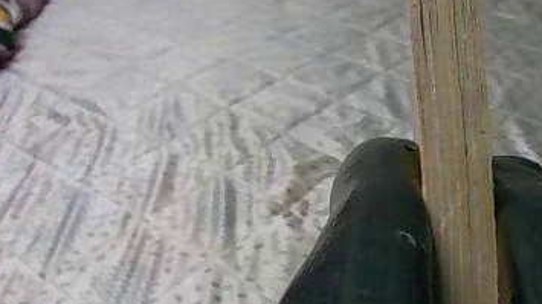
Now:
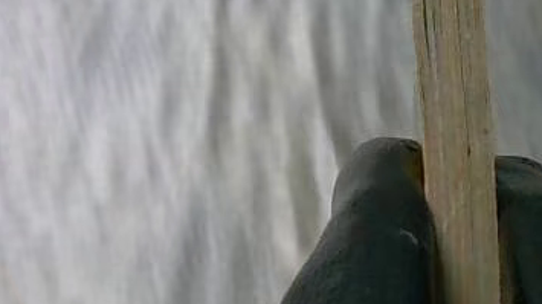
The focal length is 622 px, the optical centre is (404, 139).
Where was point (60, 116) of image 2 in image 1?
hidden
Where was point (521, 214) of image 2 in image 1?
on the gripper
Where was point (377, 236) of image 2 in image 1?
on the gripper
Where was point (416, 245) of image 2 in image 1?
on the gripper
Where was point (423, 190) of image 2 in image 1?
on the gripper
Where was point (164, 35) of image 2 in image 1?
hidden
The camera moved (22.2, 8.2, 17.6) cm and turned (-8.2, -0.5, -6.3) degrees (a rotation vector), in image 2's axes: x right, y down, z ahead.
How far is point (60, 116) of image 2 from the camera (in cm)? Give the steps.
Same point in image 1: hidden, so can't triangulate
Depth by eye ~ 36.1 cm
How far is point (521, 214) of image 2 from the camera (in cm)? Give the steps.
Same point in image 1: it moves with the camera, so can't triangulate
Depth by eye ~ 7.1 cm
